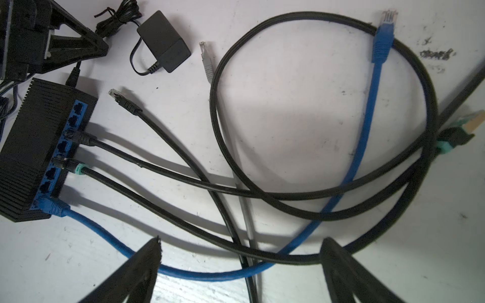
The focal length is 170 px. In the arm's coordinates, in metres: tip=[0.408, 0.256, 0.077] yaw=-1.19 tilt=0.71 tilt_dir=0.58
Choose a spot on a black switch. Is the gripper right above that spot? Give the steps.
Black switch: pixel (39, 146)
Spot straight below the gripper: (251, 224)
Offset right in the image: about -0.221 m
Offset up in the image: about 0.073 m
Image right, in the arm's axes = (cos(yaw), sin(yaw)) = (cos(-1.19), sin(-1.19)) = (0.372, -0.928)
Image up, in the arm's axes = (-sin(yaw), cos(yaw)) = (0.928, 0.372)
Move = offset right * image right + offset up * image up = -0.221 * (0.372, -0.928) + 0.073 * (0.928, 0.372) = (-0.014, 0.232) m
Target = tip + move = (0.408, 0.256) + (-0.014, 0.232) = (0.394, 0.488) m
Distance to move = sqrt((-0.014)^2 + 0.232^2) = 0.232 m
Lined up (within 0.02 m)? 0.232 >= 0.02, so no
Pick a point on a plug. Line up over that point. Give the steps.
Plug: pixel (117, 94)
Spot straight below the gripper: (251, 224)
Offset right in the image: about -0.152 m
Offset up in the image: about 0.132 m
Image right, in the arm's axes = (cos(yaw), sin(yaw)) = (cos(-1.19), sin(-1.19)) = (0.372, -0.928)
Image up, in the arm's axes = (-sin(yaw), cos(yaw)) = (0.928, 0.372)
Move = offset right * image right + offset up * image up = -0.152 * (0.372, -0.928) + 0.132 * (0.928, 0.372) = (0.066, 0.190) m
Target = tip + move = (0.408, 0.256) + (0.066, 0.190) = (0.474, 0.446) m
Distance to move = sqrt(0.066^2 + 0.190^2) = 0.201 m
Already lined up (within 0.02 m)? 0.201 >= 0.02, so no
